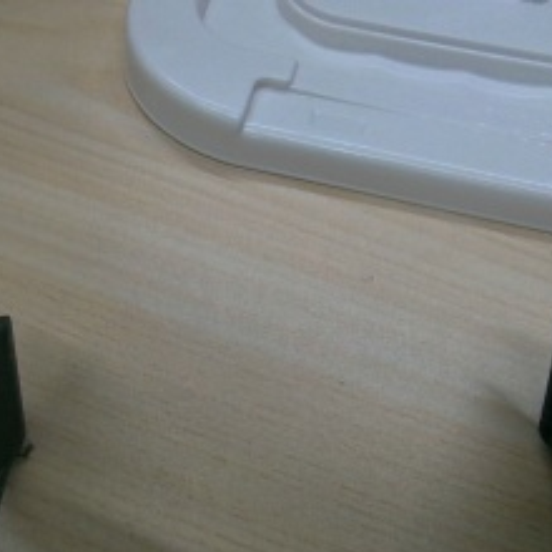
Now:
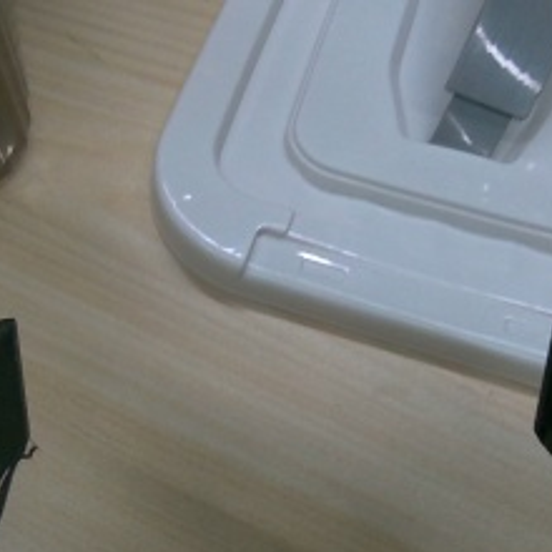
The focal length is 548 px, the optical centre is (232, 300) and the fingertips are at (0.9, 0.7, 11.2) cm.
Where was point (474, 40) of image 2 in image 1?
out of view
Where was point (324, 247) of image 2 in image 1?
[335, 98]
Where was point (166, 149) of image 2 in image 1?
[139, 7]
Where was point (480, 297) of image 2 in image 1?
[529, 140]
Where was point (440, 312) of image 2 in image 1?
[483, 158]
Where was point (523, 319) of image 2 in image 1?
out of view
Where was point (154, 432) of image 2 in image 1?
[143, 322]
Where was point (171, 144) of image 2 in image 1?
[144, 4]
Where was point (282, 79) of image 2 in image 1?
out of view
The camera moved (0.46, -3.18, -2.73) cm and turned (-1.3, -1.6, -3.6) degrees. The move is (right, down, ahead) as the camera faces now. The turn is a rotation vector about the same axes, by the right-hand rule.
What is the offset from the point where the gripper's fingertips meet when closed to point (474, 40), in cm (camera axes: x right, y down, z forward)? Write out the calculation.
In image 1: out of view, so can't triangulate
Estimated depth ~ 15.1 cm
Right of the camera = (x - centre x) * depth / focal length = (474 - 232) * 15.1 / 548 = 6.7 cm
Down from the camera = (y - centre y) * depth / focal length = (40 - 300) * 15.1 / 548 = -7.2 cm
Offset = (right, down, depth) - fingertips = (6.7, -7.2, 15.1) - (0.9, 0.7, 11.2) = (5.8, -7.9, 3.9) cm
If I closed now, would that point be between the fingertips? no
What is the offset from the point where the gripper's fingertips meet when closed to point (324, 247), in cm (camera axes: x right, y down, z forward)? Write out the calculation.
In image 1: (335, 98)
Lens distortion: small
Without the rotation = (335, 98) rotated by (1.3, 1.6, 3.6) degrees = (365, 90)
Shift in y = 90 - 247 = -157 px
Pixels from centre = 90 - 300 = -210 px
Depth = (focal length * move down - pixels from centre * move ahead) / shift = (548 * (-3.18) - (-210) * (-2.73)) / (-157) = (-1742.64 - 573.3) / (-157) = -2315.94 / (-157) = 14.8 cm
Right of the camera = (x - centre x) * depth / focal length = (324 - 232) * 14.8 / 548 = 2.5 cm
Down from the camera = (y - centre y) * depth / focal length = (247 - 300) * 14.8 / 548 = -1.4 cm
Offset = (right, down, depth) - fingertips = (2.5, -1.4, 14.8) - (0.9, 0.7, 11.2) = (1.6, -2.1, 3.6) cm
If I closed now, would that point be between the fingertips? no
